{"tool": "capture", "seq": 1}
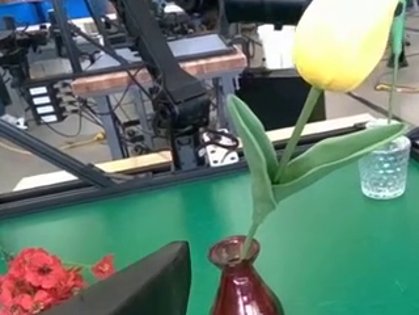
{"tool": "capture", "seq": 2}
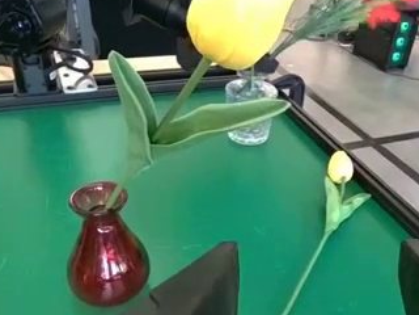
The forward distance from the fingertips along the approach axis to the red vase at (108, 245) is 21.0 centimetres.
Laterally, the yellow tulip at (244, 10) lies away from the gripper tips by 2.1 centimetres to the left.
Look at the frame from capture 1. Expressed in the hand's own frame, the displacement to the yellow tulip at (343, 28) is 1.5 centimetres to the right, 5.7 centimetres up and 7.3 centimetres forward.
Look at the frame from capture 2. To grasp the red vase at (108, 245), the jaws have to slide left.
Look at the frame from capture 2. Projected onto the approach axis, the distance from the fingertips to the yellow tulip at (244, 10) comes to 7.4 centimetres.
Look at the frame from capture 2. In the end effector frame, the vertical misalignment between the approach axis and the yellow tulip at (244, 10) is 6.4 centimetres up.
